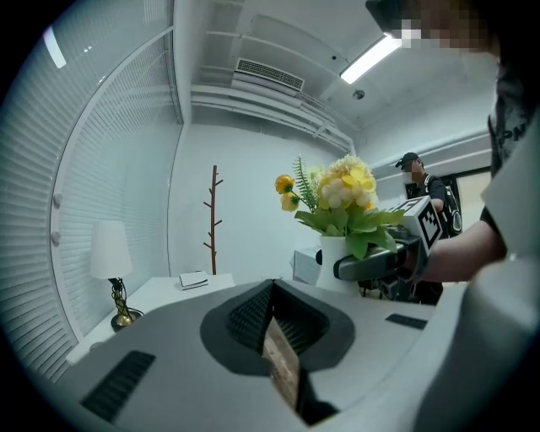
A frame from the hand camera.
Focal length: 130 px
[INFO] depth reading for the surface at (269,199): 151 centimetres
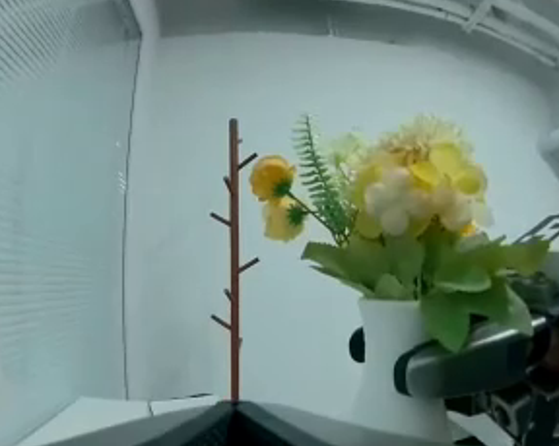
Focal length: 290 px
[INFO] depth reading for the flowers located at (402,216): 17 centimetres
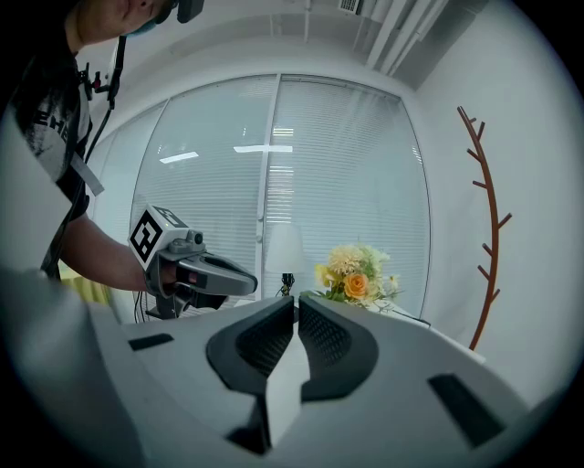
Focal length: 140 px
[INFO] depth reading for the surface at (182,201): 61 centimetres
